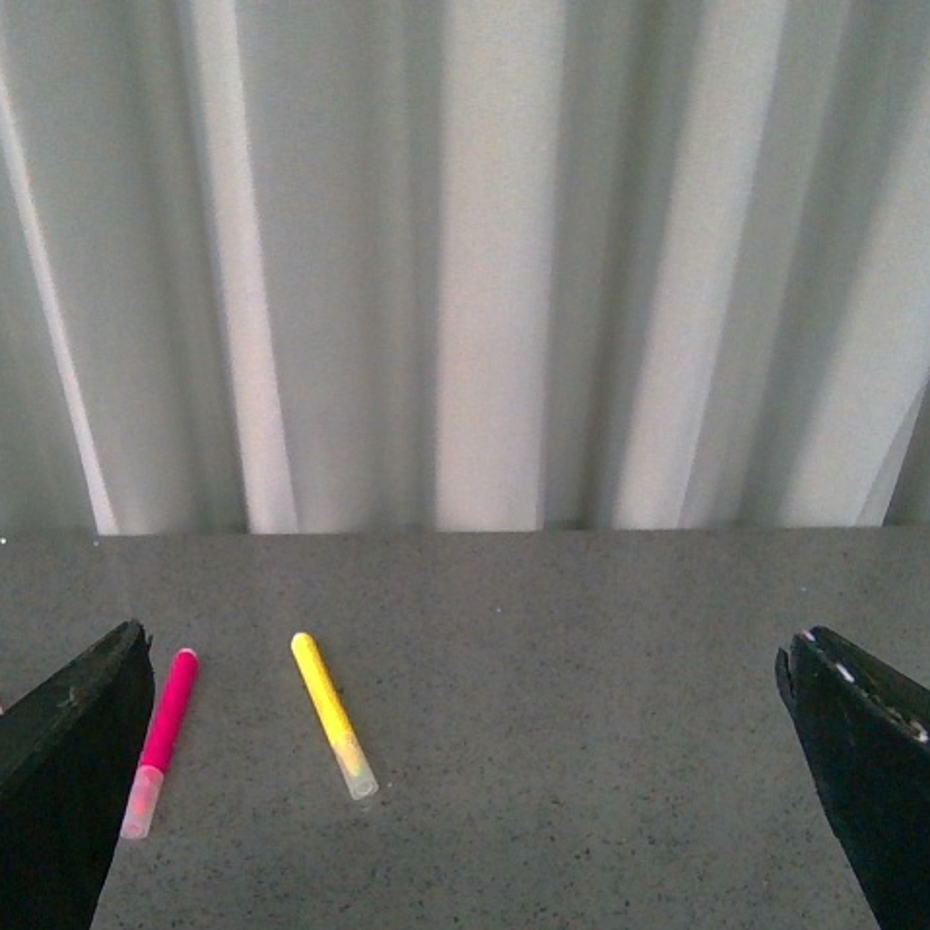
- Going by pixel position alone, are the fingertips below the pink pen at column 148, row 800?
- No.
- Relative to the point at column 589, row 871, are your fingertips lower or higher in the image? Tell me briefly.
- In the image, the fingertips appear higher than the point at column 589, row 871.
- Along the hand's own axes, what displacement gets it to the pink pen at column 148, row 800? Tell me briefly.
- It's 5.5 inches left, 11.4 inches down and 7.7 inches forward.
